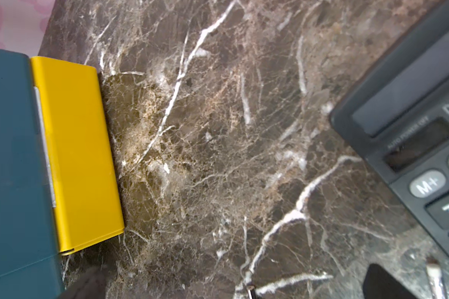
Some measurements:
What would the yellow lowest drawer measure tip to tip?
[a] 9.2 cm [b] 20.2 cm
b
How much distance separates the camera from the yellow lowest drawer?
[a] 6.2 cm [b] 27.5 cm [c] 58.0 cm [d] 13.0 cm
b
